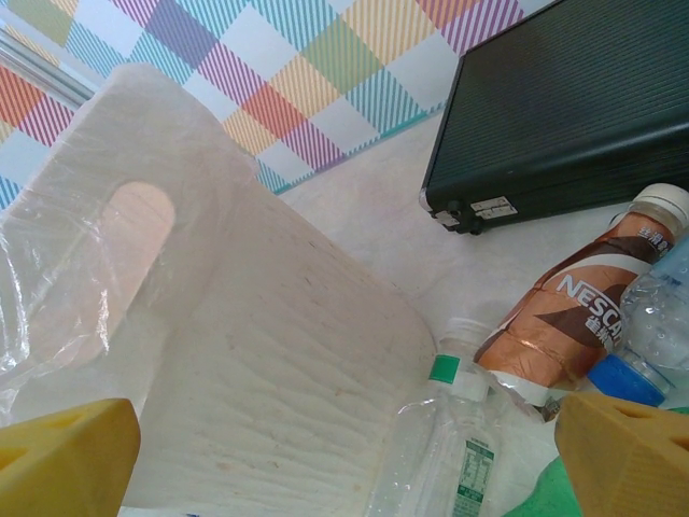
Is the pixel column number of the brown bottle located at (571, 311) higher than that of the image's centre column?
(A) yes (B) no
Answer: (A) yes
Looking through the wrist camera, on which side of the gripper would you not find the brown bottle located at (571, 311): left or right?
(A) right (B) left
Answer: (B) left
